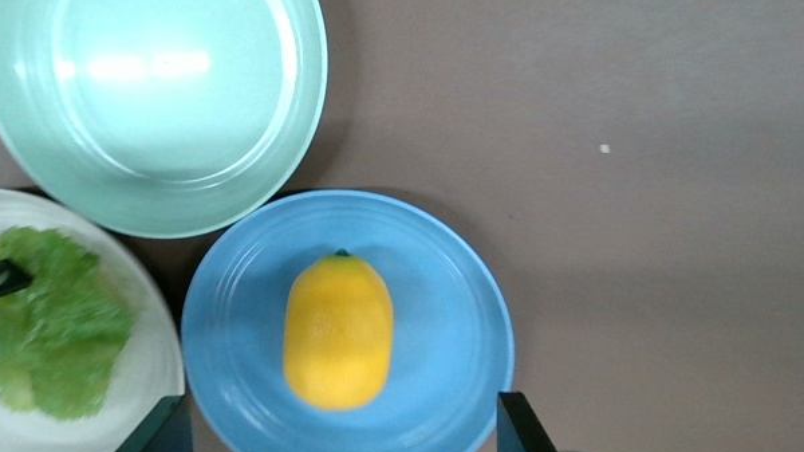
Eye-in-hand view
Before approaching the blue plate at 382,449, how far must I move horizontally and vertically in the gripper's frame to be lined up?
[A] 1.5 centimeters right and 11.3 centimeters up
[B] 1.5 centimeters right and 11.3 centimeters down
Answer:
B
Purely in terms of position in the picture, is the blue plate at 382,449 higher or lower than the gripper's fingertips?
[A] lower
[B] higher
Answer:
A
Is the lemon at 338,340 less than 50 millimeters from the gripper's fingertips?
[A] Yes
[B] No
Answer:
B
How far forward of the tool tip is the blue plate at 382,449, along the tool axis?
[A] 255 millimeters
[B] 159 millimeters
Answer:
B
